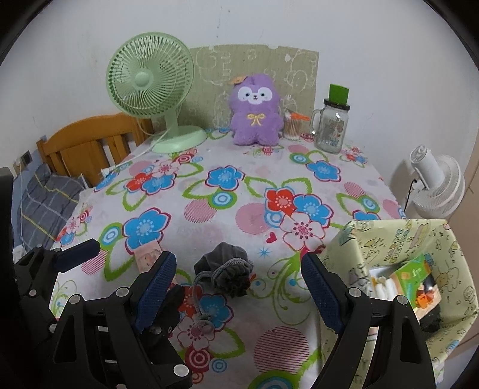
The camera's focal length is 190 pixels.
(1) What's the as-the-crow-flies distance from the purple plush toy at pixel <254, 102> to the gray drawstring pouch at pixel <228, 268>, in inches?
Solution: The estimated distance from the gray drawstring pouch at pixel <228, 268> to the purple plush toy at pixel <254, 102> is 15.8 inches.
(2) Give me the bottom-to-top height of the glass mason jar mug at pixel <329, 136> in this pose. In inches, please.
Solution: The glass mason jar mug at pixel <329, 136> rises 4.9 inches from the table.
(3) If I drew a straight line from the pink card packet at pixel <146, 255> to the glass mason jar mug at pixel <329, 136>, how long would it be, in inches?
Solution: The estimated distance from the glass mason jar mug at pixel <329, 136> to the pink card packet at pixel <146, 255> is 18.6 inches.
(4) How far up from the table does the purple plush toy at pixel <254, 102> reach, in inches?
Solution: As it sits, the purple plush toy at pixel <254, 102> is 6.3 inches tall.
